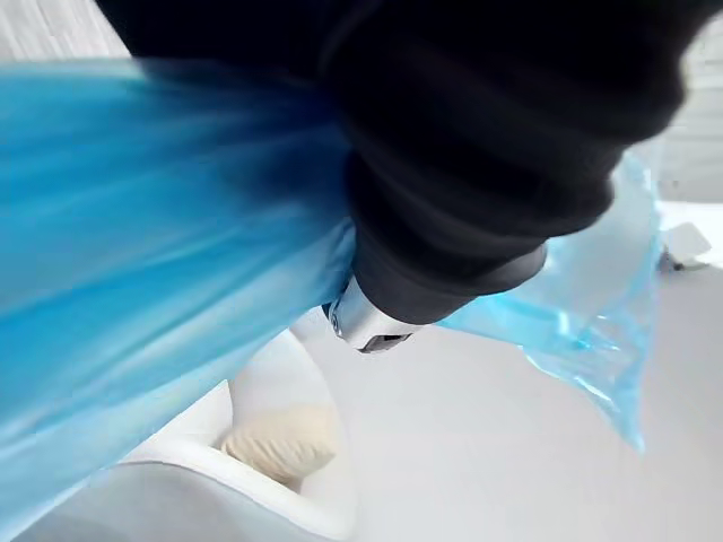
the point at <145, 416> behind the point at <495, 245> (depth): 4.9 cm.
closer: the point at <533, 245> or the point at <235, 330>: The point at <533, 245>.
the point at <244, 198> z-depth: 10.9 cm.
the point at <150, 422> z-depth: 14.2 cm.
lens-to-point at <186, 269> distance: 10.6 cm.
